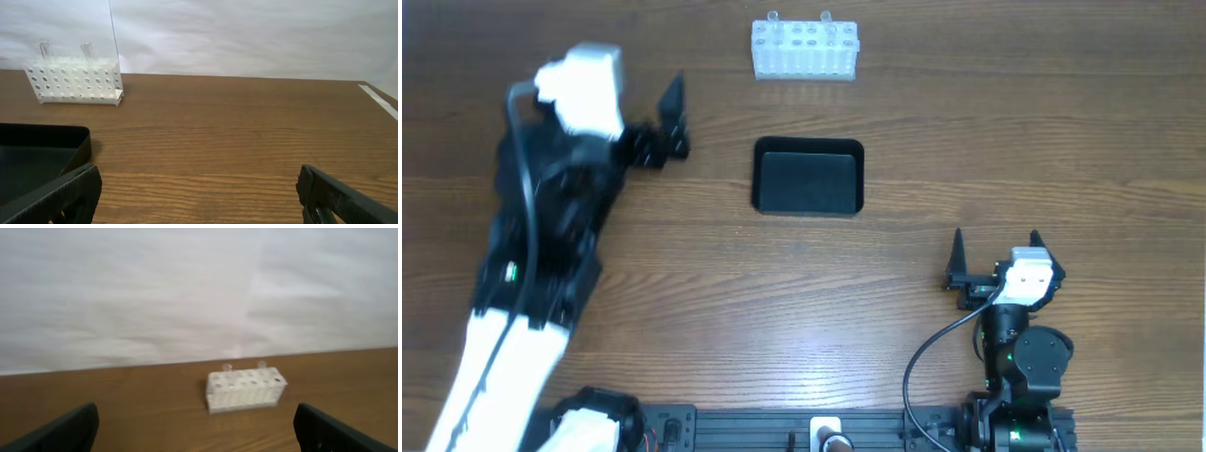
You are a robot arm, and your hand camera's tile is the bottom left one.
(1) Looking at the rack seen at column 246, row 390, how wide is it?
Solution: 0.102m
(2) How long is it, the rack seen at column 246, row 390?
Solution: 0.195m
(3) depth of the rack seen at column 246, row 390
Solution: 0.467m
